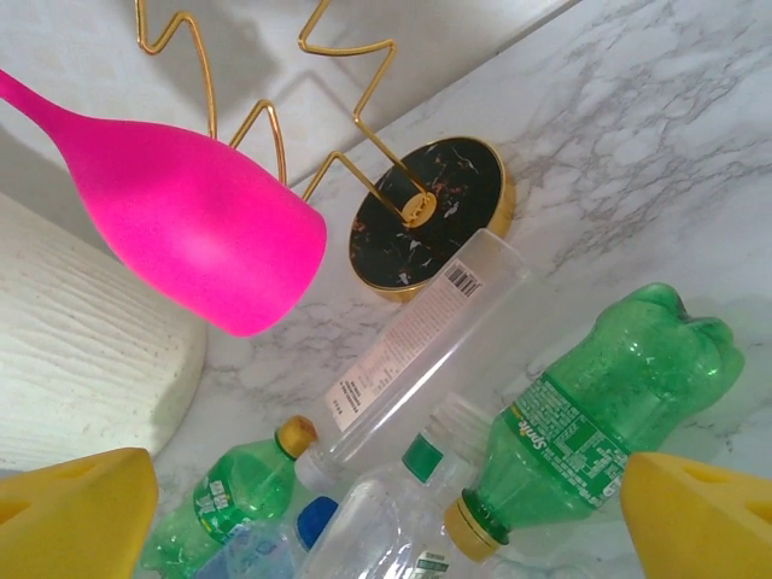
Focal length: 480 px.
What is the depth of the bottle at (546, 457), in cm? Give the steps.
Real span ≈ 15.5 cm
Opposite edges: (455, 541), (701, 318)
Span in pixels = √((701 − 455)² + (541 − 318)²) = 332 px
Depth = focal length × real span / span in pixels = 480 × 15.5 / 332 = 22.4 cm
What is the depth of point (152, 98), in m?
0.500
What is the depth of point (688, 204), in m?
0.284
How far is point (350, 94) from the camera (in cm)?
51.1
